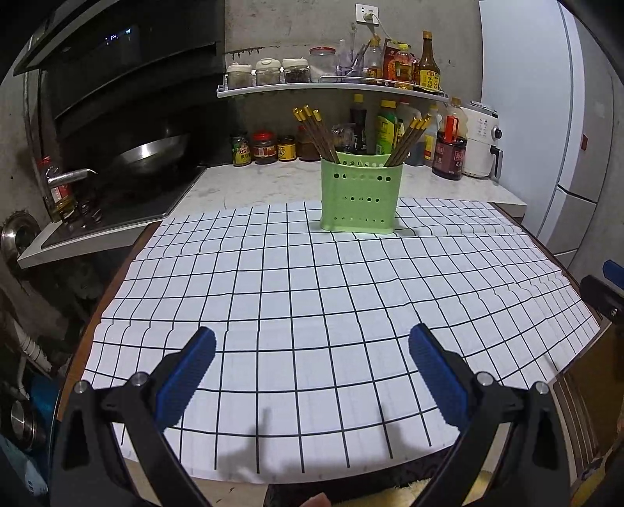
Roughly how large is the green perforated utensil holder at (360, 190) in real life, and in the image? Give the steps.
True size ~ 13.3 cm
Edge pixels: (321, 191), (398, 195)
Size in pixels = sqrt((398 - 321)**2 + (195 - 191)**2) = 77 px
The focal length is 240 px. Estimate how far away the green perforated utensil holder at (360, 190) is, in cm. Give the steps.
Depth = focal length * true size / size in pixels = 240 * 13.3 / 77 = 41.5 cm
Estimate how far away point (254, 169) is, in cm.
77.1
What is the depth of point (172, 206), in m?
0.56
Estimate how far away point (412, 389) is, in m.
0.21
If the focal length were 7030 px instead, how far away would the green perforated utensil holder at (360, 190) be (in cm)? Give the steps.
Depth = focal length * true size / size in pixels = 7030 * 13.3 / 77 = 1214.3 cm
